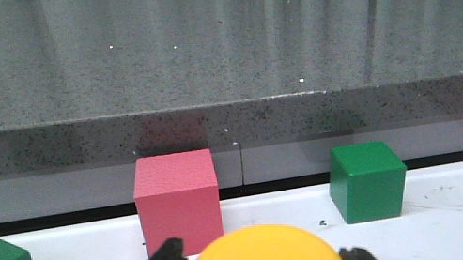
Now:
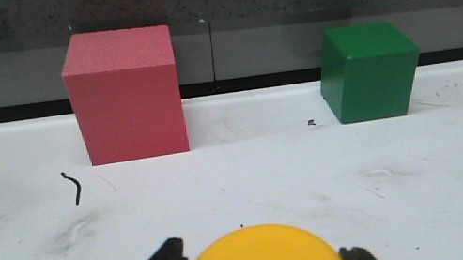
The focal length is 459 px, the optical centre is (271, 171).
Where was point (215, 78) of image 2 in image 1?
[244, 183]
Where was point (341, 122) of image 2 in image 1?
[347, 223]
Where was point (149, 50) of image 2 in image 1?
[197, 173]
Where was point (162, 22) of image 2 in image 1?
[205, 146]
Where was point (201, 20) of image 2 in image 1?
[234, 142]
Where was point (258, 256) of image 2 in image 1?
moved
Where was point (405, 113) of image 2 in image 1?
[399, 214]
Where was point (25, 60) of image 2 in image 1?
[98, 176]
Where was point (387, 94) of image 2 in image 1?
[383, 200]
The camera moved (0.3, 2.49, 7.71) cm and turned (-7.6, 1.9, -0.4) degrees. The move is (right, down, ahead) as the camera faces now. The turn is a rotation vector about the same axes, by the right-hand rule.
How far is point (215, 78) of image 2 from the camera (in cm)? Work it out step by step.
Same point in image 1: (244, 183)
Lens distortion: small
Corrected for the turn = (244, 183) rotated by (7.6, -1.9, 0.4) degrees = (229, 122)
Parallax in y = 122 − 78 = 44 px
Pixels from centre = 122 − 171 = -49 px
Depth = (focal length × move down − pixels from centre × move ahead) ÷ parallax = (459 × 2.49 − (-49) × 7.71) ÷ 44 = (1142.91 − (-377.79)) ÷ 44 = 1520.7 ÷ 44 = 34.6 cm
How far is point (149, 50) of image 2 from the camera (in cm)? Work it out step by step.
Same point in image 1: (197, 173)
Lens distortion: small
Corrected for the turn = (197, 173) rotated by (7.6, -1.9, 0.4) degrees = (181, 111)
Parallax in y = 111 − 50 = 61 px
Pixels from centre = 111 − 171 = -60 px
Depth = (focal length × move down − pixels from centre × move ahead) ÷ parallax = (459 × 2.49 − (-60) × 7.71) ÷ 61 = (1142.91 − (-462.6)) ÷ 61 = 1605.51 ÷ 61 = 26.3 cm
